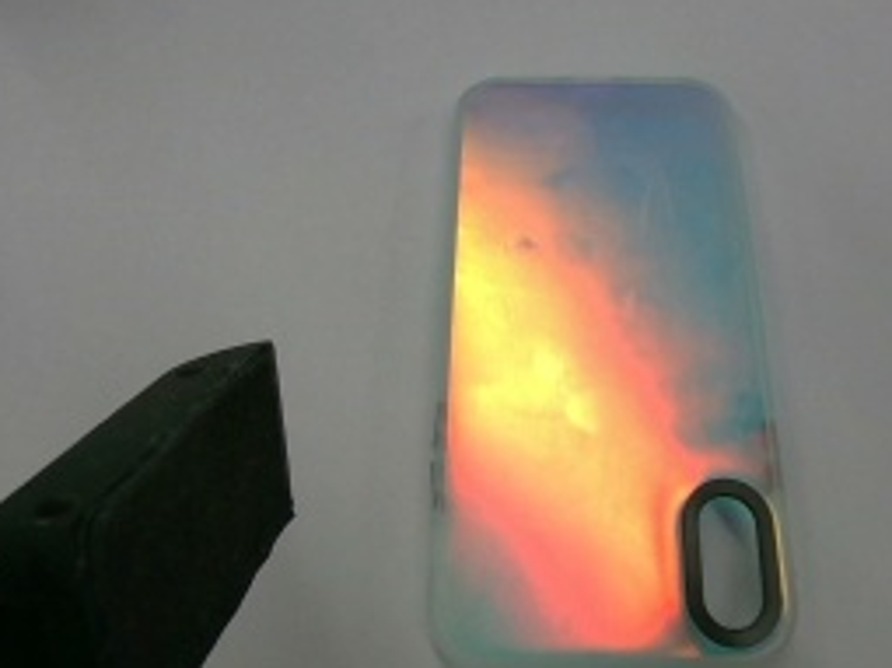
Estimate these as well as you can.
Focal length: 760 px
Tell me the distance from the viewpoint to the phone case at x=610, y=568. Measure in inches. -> 6.1 inches.
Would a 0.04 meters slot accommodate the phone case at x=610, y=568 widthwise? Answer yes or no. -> No.
